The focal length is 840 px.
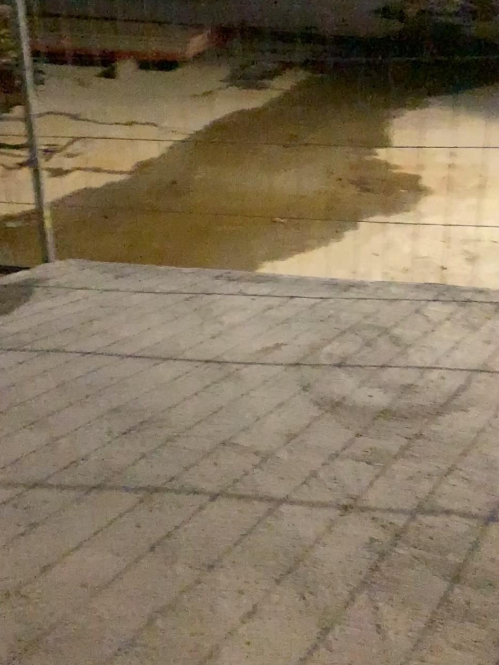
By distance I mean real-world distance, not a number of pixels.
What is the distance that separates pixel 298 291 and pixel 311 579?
4.54 feet

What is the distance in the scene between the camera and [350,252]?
151 inches

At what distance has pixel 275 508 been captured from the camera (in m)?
2.03

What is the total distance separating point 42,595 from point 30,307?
144 centimetres

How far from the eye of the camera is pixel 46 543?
1.98 metres

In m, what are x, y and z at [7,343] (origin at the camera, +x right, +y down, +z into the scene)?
(-0.83, 0.03, 2.85)

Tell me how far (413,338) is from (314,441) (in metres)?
0.61

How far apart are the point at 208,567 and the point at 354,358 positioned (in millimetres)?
946

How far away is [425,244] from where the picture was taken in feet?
12.5

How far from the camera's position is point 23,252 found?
3.81m

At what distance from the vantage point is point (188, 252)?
3951mm

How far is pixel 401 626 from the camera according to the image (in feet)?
5.57

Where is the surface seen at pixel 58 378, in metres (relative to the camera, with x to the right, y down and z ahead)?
(-0.60, 0.14, 2.63)

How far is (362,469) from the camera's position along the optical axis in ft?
7.01

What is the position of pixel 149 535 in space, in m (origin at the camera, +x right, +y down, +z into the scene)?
(-0.23, 0.48, 1.98)

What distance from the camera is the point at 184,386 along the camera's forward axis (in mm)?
2534
